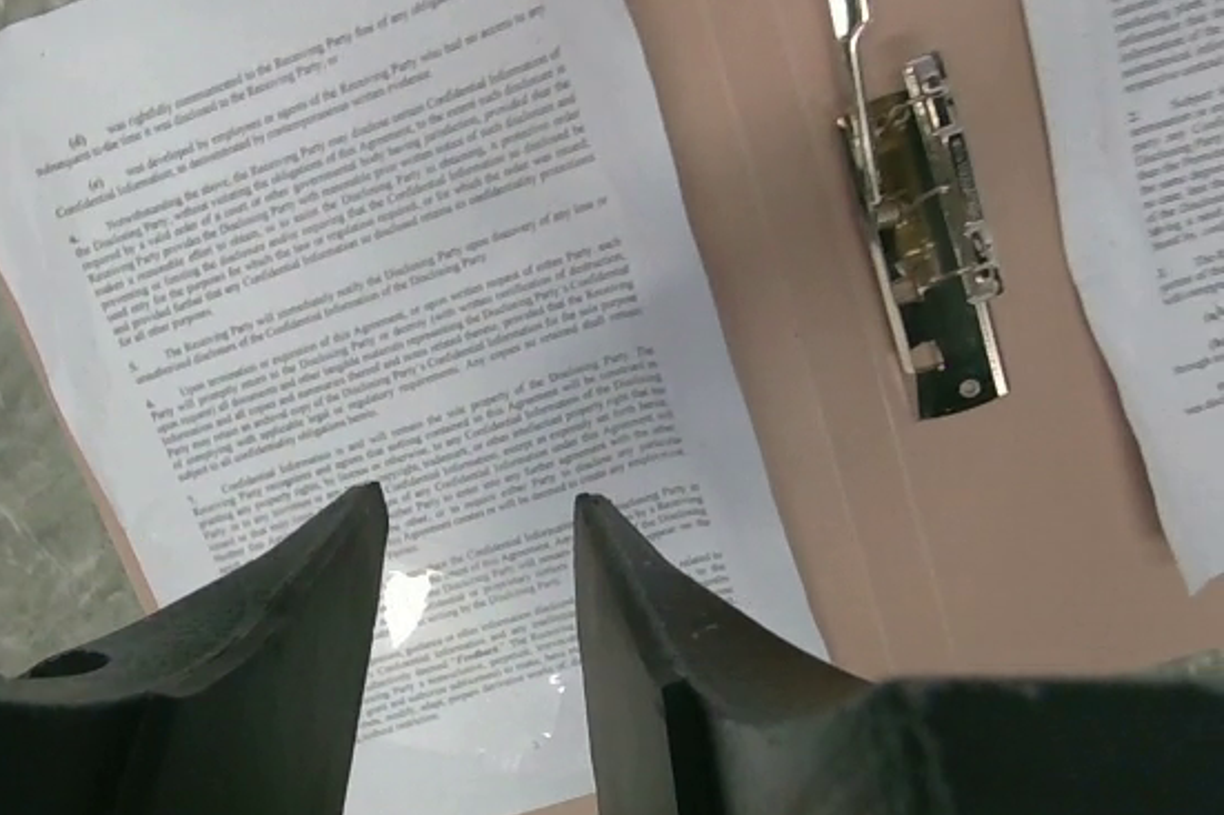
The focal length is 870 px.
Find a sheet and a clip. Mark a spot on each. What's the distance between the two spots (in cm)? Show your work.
Sheet: pixel (323, 198), depth ≈ 26.6 cm
Clip: pixel (925, 227), depth ≈ 25.8 cm
Gap across the image ≈ 18.1 cm
Depth gap = 26.6 − 25.8 = 0.8 cm
Distance = √(gap across the image² + depth gap²) = √(18.1² + 0.8²) = 18.1 cm
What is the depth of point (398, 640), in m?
0.296
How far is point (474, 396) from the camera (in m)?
0.277
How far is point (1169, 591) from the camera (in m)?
0.281
